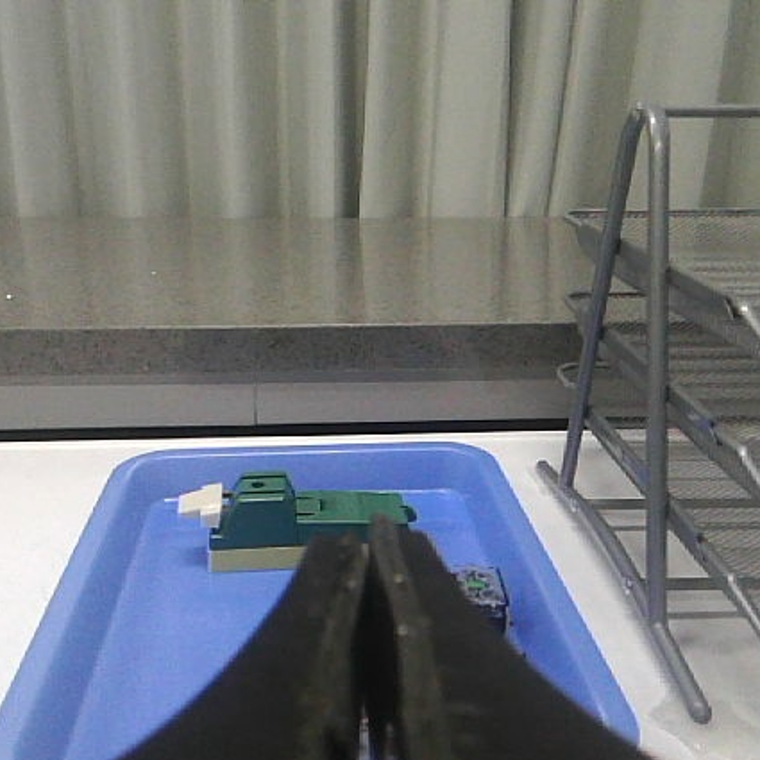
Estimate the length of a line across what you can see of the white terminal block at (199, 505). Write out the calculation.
True size ≈ 2.8 cm
Endpoints: (177, 505), (222, 505)
Apparent size = 222 - 177 = 45 px
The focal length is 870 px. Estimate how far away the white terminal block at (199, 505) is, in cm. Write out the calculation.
Depth = focal length · true size / apparent size = 870 · 2.8 / 45 = 54.1 cm
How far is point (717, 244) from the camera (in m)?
0.647
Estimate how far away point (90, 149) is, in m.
1.299
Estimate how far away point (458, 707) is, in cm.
7.3
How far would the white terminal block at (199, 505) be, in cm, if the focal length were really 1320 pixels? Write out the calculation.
Depth = focal length · true size / apparent size = 1320 · 2.8 / 45 = 82.1 cm
